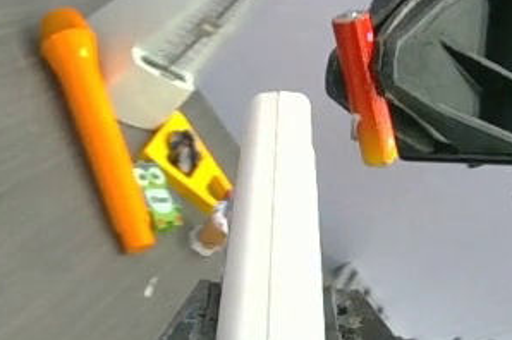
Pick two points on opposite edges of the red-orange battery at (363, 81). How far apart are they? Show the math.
Real size ~ 4.4 cm
Opposite edges: (349, 12), (381, 165)
Size in the image = sqrt((381 - 349)**2 + (165 - 12)**2) = 156 px
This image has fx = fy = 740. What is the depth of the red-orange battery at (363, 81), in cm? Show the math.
Depth = focal length * real size / size in the image = 740 * 4.4 / 156 = 20.9 cm
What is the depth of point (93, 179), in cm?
65.8
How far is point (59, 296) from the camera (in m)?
0.56
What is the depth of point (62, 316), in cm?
55.6
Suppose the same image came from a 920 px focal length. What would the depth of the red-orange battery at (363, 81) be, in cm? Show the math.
Depth = focal length * real size / size in the image = 920 * 4.4 / 156 = 25.9 cm
